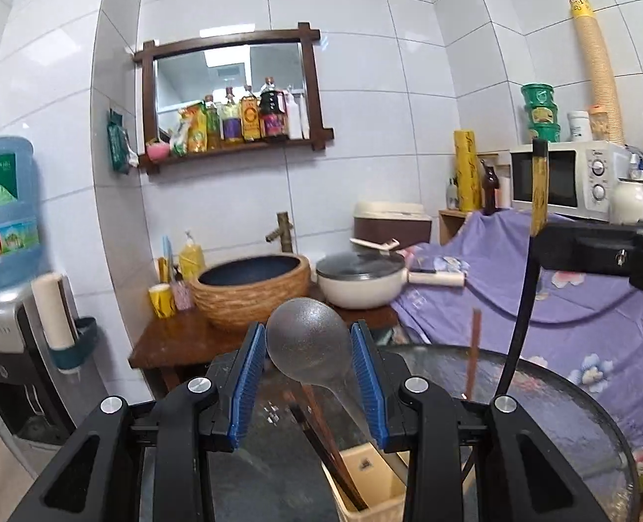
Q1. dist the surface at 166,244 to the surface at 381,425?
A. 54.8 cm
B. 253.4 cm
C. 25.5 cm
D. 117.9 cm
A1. D.

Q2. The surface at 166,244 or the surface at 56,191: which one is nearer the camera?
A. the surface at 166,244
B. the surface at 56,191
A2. B.

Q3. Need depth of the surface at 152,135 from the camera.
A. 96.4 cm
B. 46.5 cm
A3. A.

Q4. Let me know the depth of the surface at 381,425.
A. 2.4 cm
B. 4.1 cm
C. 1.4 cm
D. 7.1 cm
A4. D.

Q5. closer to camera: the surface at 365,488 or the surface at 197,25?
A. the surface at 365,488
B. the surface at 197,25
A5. A.

